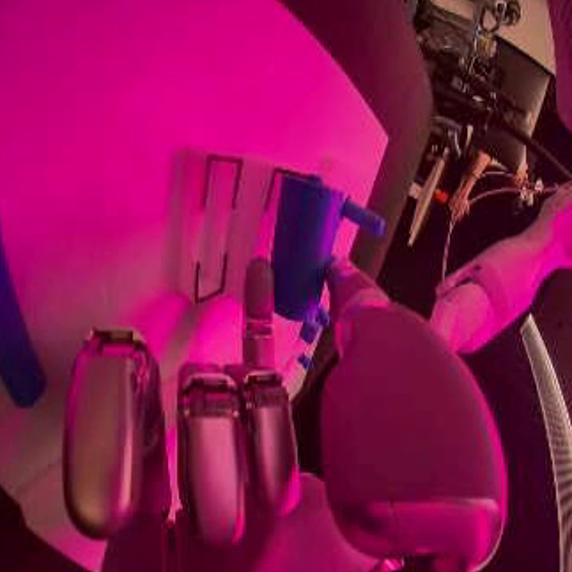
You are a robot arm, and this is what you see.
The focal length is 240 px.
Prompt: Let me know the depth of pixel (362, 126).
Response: The camera is 214 mm from pixel (362, 126).

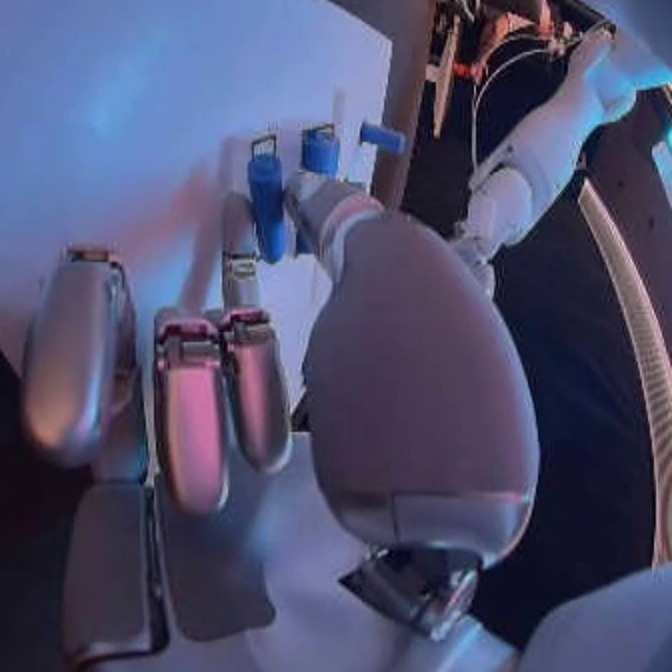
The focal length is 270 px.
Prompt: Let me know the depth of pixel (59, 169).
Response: The camera is 45 mm from pixel (59, 169).

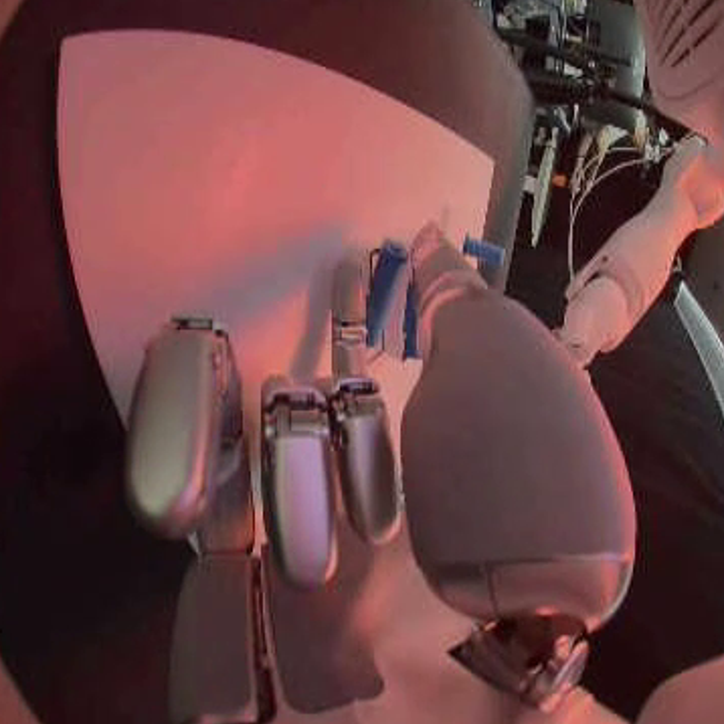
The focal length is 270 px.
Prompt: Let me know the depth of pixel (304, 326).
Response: The camera is 130 mm from pixel (304, 326).

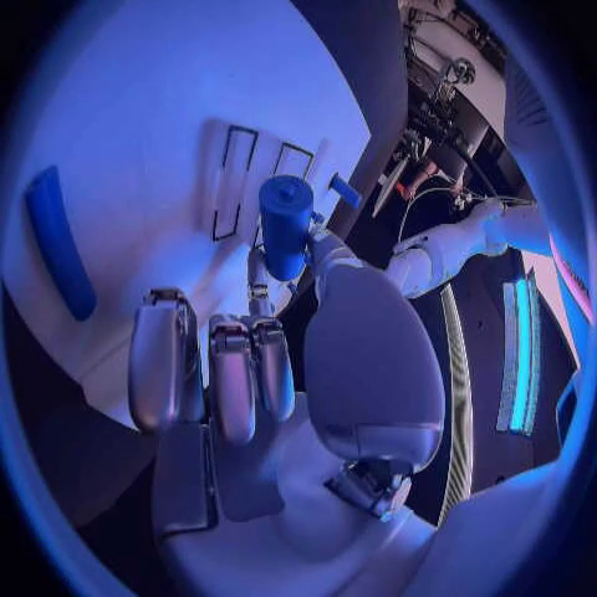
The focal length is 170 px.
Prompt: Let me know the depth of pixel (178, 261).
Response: The camera is 93 mm from pixel (178, 261).

